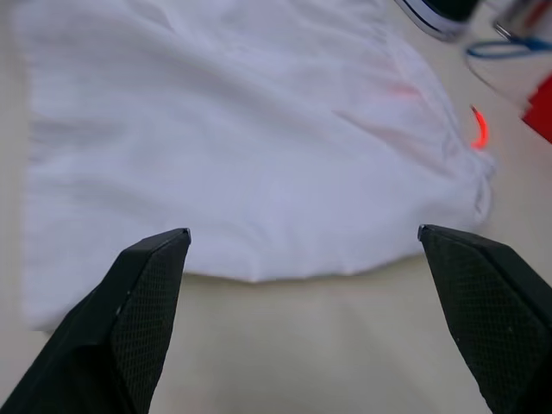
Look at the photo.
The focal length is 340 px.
Range to point (298, 90), in millimetres?
Answer:
Approximately 326 mm
How far away does point (447, 27) sit from the point where this was shot, in millimetres?
Answer:
Approximately 453 mm
Which is closest to the camera between point (246, 60) and point (325, 166)?
Answer:
Point (325, 166)
